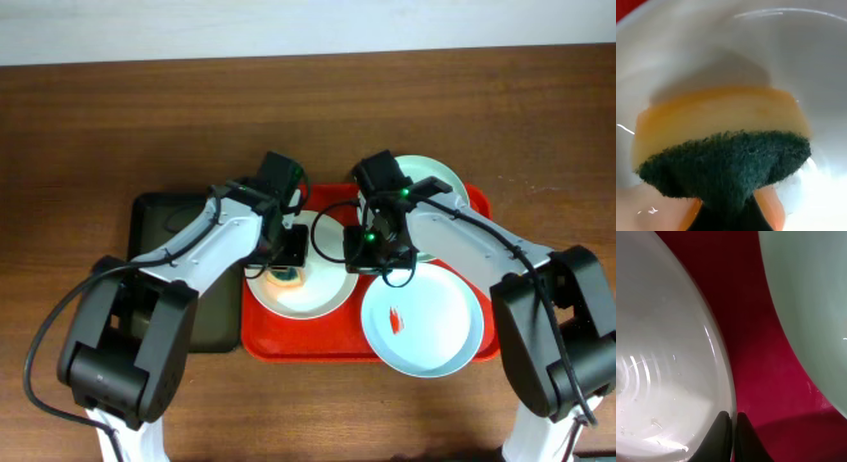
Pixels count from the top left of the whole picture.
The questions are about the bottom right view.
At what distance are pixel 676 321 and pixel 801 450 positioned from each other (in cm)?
9.3

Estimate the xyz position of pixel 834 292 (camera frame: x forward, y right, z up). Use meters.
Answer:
(0.073, 0.036, 0.019)

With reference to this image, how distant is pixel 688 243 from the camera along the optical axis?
8.7 cm

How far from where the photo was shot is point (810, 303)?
0.254 ft

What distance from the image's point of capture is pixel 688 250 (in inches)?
3.44

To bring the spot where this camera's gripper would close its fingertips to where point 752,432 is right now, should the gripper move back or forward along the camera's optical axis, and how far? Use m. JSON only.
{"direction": "back", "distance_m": 0.023}

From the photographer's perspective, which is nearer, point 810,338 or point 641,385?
point 810,338

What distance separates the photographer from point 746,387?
105 mm

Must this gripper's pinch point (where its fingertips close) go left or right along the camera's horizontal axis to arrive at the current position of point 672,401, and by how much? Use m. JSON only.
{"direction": "left", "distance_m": 0.033}

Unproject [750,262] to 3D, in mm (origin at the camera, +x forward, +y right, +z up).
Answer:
(82, 8, 33)

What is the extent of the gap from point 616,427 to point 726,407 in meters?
0.083

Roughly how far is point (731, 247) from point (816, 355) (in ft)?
0.183

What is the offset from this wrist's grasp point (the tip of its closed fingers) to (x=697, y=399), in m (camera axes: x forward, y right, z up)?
(0.018, -0.018, 0.005)

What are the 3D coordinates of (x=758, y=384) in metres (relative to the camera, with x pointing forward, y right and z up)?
(0.102, 0.013, -0.018)

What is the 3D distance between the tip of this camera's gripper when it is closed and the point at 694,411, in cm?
3.0

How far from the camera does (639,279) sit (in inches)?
3.78

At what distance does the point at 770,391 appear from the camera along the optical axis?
102mm

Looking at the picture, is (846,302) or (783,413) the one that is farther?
(783,413)

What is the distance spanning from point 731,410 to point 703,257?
76mm

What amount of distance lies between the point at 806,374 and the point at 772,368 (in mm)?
15

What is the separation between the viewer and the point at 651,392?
0.393 ft

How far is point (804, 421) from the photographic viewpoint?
0.335ft

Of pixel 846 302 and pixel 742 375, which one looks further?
pixel 742 375

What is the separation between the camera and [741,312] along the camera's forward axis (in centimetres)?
9.1
